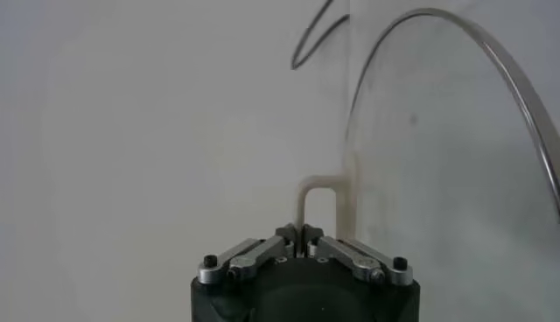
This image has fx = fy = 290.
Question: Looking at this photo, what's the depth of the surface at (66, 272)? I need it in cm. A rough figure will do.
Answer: Maybe 58 cm.

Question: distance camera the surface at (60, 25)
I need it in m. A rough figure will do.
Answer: That's 0.54 m.

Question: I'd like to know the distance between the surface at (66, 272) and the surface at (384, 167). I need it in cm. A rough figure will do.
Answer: 65 cm

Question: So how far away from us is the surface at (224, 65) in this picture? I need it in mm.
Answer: Maybe 548 mm.

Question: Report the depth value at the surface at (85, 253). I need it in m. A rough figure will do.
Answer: Depth: 0.58 m.

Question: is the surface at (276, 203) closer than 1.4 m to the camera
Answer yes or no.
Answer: yes

